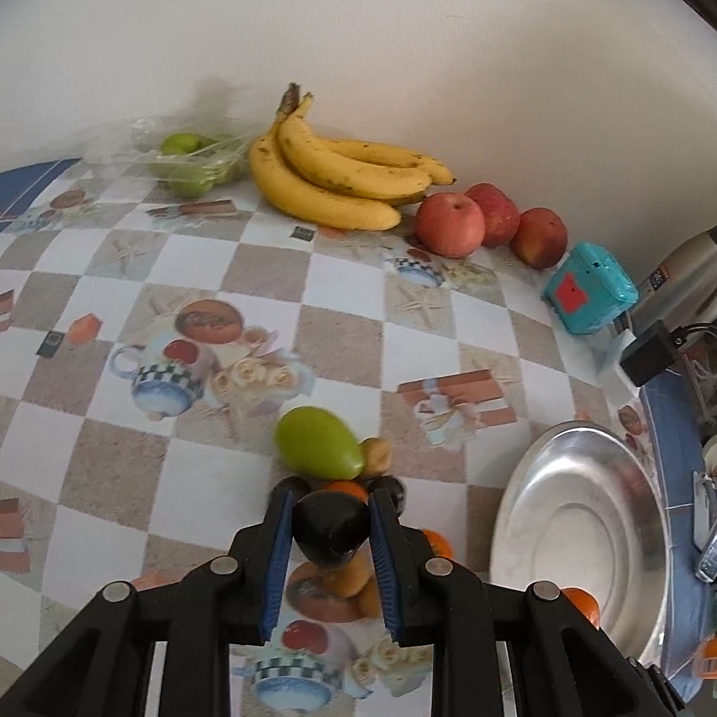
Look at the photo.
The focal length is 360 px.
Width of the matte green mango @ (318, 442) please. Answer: about 5.0 cm
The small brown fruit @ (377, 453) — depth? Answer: about 20.8 cm
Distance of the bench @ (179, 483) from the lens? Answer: about 19.9 cm
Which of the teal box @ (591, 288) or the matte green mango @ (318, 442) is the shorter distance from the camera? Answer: the matte green mango
